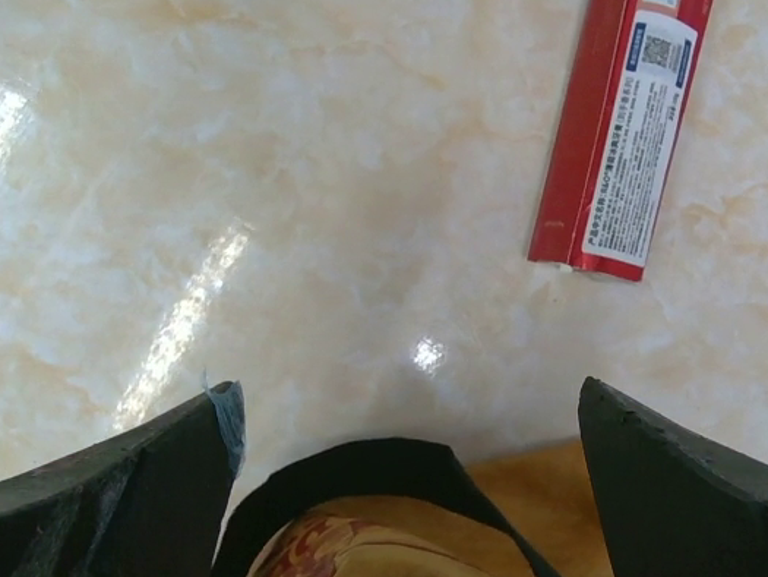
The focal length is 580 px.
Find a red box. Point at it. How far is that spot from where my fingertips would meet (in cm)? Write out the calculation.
Where the fingertips would meet: pixel (412, 394), depth ≈ 14.9 cm
Red box: pixel (650, 5), depth ≈ 27.7 cm
Forward = object depth - fingertip depth = 27.7 - 14.9 = 12.8 cm
Right of the fingertips ≈ 11.3 cm
Down from the fingertips ≈ -17.2 cm
Total distance = √(forward² + right² + down²) = √(12.8² + 11.3² + (-17.2)²) = 24.2 cm
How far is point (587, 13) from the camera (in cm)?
31.1
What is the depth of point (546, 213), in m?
0.311
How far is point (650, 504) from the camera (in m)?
0.105
